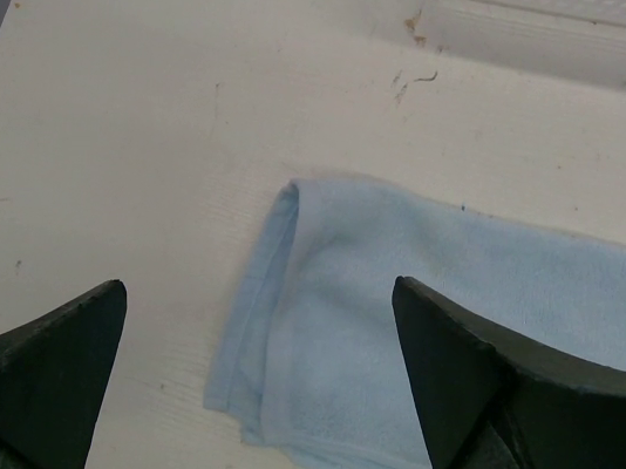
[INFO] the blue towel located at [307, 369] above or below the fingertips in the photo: below
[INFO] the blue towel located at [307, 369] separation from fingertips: 15.2 cm
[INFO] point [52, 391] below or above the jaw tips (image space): below
